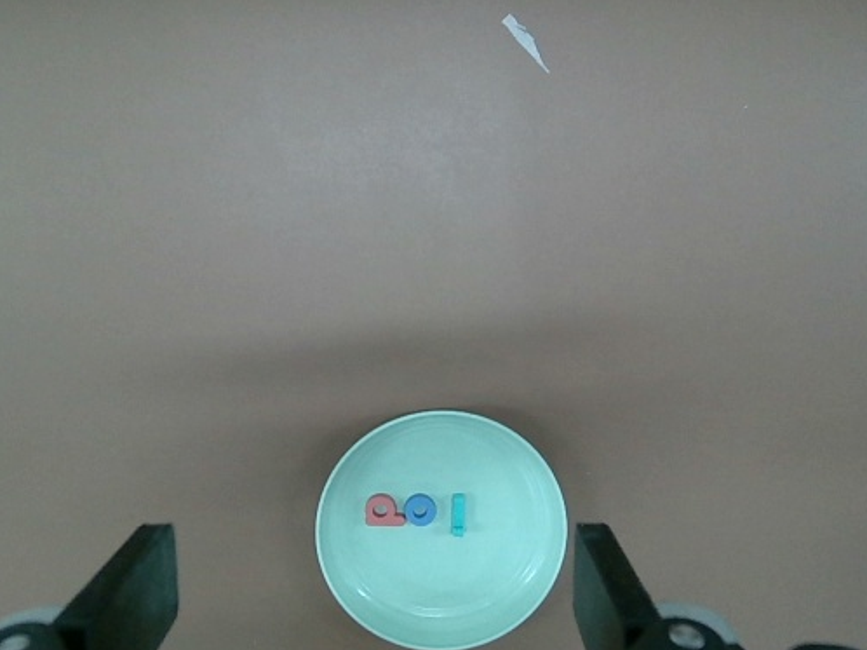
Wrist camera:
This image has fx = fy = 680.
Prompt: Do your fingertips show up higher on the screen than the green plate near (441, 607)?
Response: Yes.

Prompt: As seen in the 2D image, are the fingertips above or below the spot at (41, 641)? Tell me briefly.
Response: In the 2D image, the fingertips are above the spot at (41, 641).

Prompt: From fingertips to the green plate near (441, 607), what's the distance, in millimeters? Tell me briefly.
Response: The green plate near (441, 607) lies roughly 439 mm from the fingertips.

